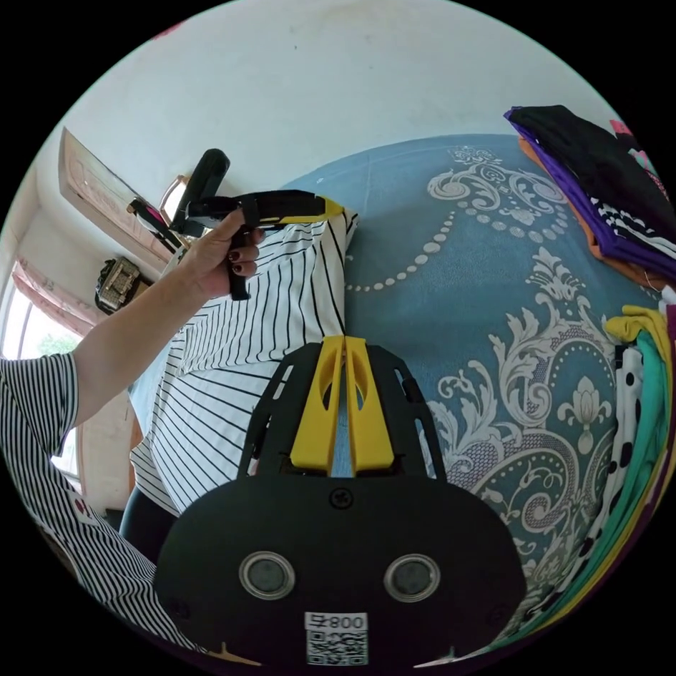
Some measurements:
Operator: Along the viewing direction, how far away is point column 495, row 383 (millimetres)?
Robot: Approximately 175 millimetres.
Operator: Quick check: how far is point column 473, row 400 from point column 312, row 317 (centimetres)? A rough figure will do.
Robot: Approximately 26 centimetres.
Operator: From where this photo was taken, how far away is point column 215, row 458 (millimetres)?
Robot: Approximately 320 millimetres.
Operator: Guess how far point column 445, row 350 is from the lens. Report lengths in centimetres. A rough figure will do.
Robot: Approximately 22 centimetres.
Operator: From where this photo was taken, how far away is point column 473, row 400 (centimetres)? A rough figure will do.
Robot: Approximately 18 centimetres.
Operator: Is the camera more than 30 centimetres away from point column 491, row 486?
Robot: No.
